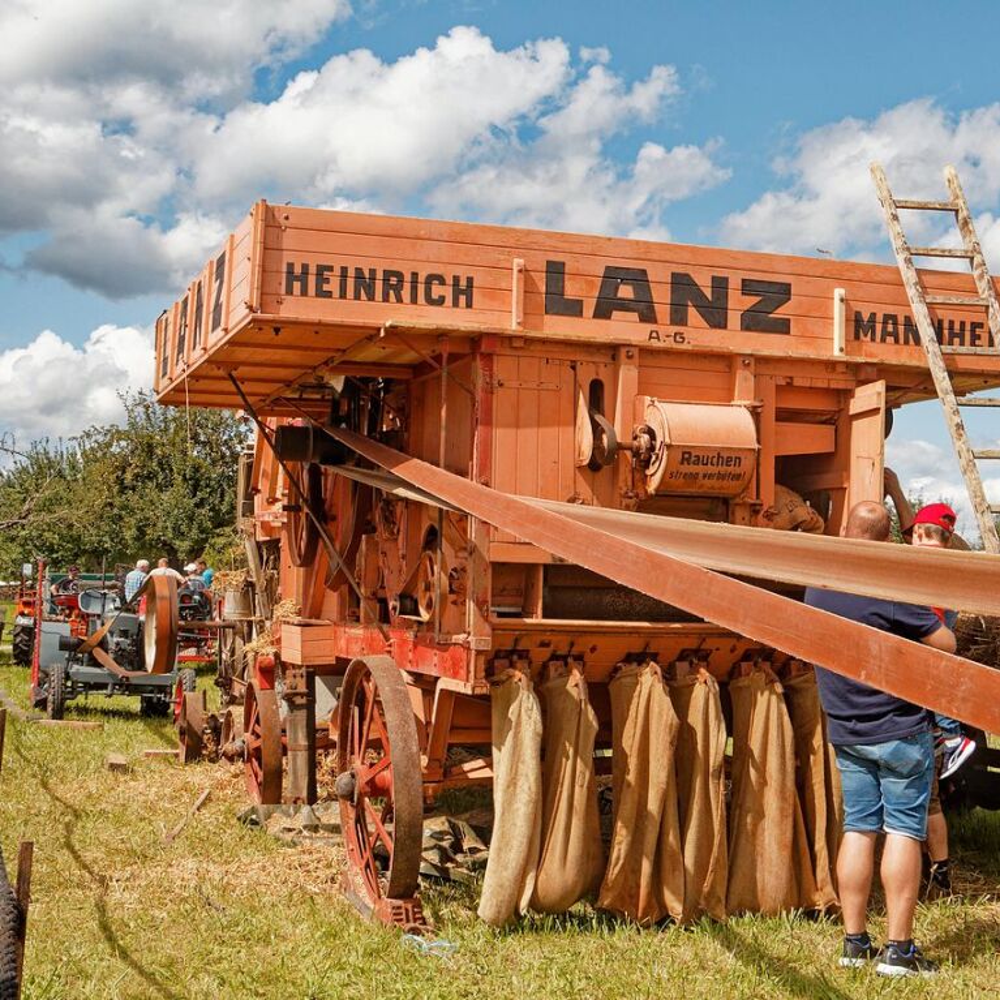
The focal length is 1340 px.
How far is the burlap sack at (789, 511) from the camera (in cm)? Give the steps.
Edge pixels: (762, 524), (825, 524)
Real span ≈ 33.4 cm
Span in pixels = 825 − 762 = 63 px
Distance = focal length × real span / span in pixels = 1340 × 33.4 / 63 = 710.4 cm
